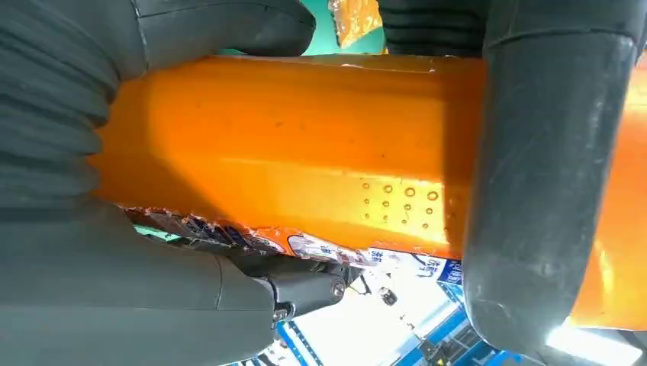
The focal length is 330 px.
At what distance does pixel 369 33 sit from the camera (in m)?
0.472

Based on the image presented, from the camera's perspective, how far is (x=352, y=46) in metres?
0.472
